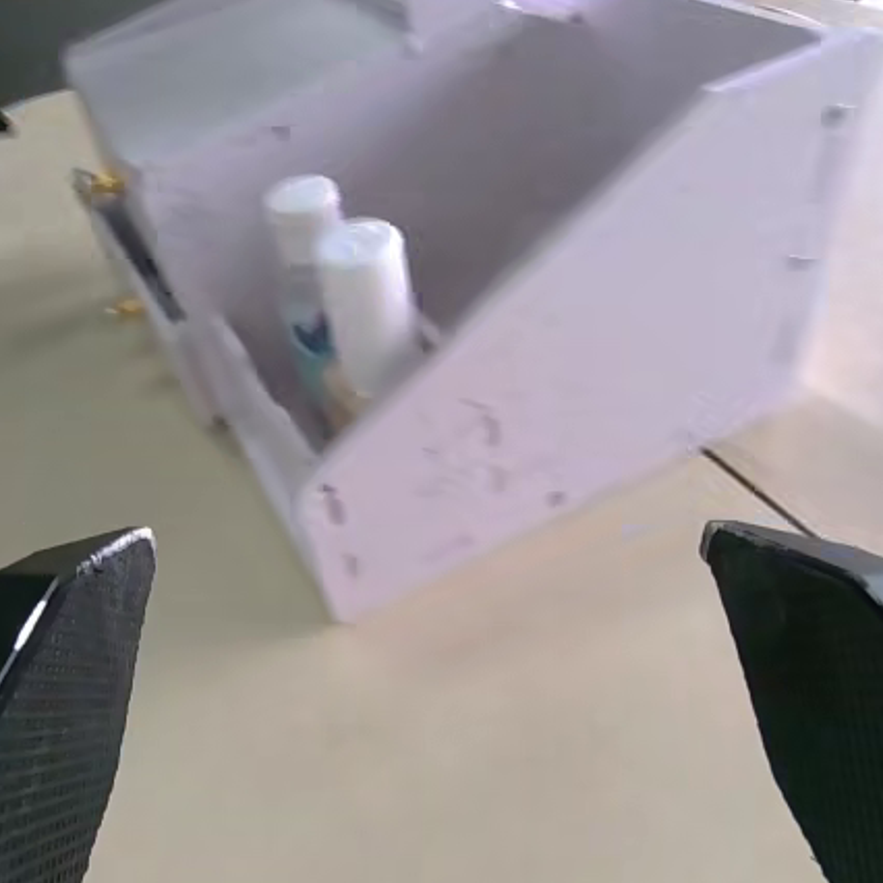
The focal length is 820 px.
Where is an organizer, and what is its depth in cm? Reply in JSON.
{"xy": [620, 222], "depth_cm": 21.7}
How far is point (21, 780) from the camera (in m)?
0.063
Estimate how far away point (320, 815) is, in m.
0.230
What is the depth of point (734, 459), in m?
0.296
